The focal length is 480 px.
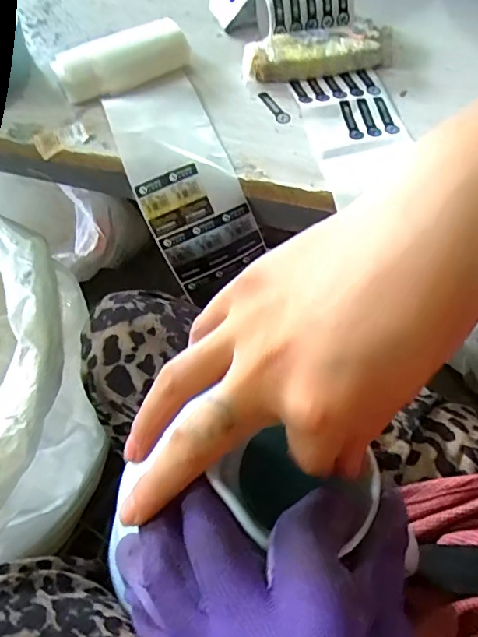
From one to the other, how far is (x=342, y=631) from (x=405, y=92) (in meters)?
0.514

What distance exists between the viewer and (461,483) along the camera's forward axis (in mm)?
381

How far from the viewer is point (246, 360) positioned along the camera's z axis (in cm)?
17.8

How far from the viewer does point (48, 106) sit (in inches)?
21.24

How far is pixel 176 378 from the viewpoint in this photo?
7.70 inches

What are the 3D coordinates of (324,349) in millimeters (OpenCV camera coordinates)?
(29, 10, 162)

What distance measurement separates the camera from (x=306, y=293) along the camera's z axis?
17.5 centimetres

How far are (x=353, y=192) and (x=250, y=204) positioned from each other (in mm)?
99

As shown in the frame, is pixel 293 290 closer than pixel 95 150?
Yes

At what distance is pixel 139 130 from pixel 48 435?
0.321m

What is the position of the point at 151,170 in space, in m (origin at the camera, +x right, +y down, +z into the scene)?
(-0.087, -0.147, 0.478)

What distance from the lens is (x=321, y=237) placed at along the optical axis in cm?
19.2

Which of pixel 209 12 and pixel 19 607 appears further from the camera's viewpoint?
pixel 209 12

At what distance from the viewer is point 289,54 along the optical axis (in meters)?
0.515

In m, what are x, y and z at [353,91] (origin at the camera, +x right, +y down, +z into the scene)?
(0.120, -0.240, 0.511)

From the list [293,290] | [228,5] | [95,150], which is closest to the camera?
[293,290]

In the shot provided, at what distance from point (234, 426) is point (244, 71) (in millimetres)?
470

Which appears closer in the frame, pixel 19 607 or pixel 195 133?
pixel 19 607

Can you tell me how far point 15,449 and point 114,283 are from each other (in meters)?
0.606

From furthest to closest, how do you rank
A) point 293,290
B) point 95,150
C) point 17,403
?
point 95,150
point 17,403
point 293,290

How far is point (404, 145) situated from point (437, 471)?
0.307 m

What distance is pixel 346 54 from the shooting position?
51.8cm

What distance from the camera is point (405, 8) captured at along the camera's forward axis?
61.3cm
